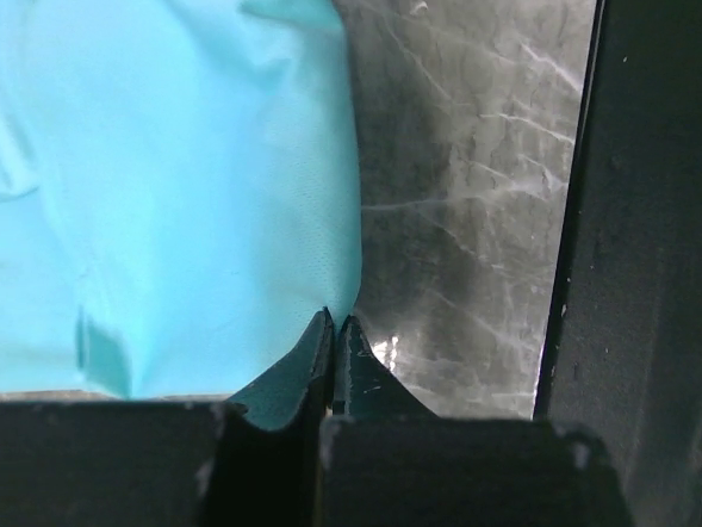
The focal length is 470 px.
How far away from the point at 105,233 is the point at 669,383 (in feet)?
0.88

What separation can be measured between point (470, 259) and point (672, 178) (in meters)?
0.09

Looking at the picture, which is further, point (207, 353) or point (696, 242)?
point (207, 353)

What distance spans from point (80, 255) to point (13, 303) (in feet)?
0.18

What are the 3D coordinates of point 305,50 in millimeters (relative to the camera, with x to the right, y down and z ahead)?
(-19, -89, 196)

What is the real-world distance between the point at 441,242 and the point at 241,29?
13.0 cm

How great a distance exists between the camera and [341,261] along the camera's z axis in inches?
7.52

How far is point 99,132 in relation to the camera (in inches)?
9.33

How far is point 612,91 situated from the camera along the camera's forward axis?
0.19 metres

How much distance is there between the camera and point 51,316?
0.840 ft

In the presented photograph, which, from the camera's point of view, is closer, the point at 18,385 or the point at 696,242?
the point at 696,242

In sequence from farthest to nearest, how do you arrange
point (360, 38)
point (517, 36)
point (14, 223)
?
point (14, 223) → point (360, 38) → point (517, 36)

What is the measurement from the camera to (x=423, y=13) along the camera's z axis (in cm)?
21.1

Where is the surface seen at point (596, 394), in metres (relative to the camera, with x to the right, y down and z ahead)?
(0.102, 0.054, 0.190)

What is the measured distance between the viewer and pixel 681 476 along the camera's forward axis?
0.588 ft

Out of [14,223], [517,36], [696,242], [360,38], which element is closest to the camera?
[696,242]

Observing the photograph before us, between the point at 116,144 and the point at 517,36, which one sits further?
the point at 116,144

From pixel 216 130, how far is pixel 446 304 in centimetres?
13.2

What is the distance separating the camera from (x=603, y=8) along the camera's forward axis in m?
0.19

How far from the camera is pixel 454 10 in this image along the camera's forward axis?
207 mm

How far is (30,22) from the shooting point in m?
0.24

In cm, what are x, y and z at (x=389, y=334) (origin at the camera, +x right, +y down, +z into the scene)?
(1.8, 3.3, 21.8)

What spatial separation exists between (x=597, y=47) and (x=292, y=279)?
16.0 cm
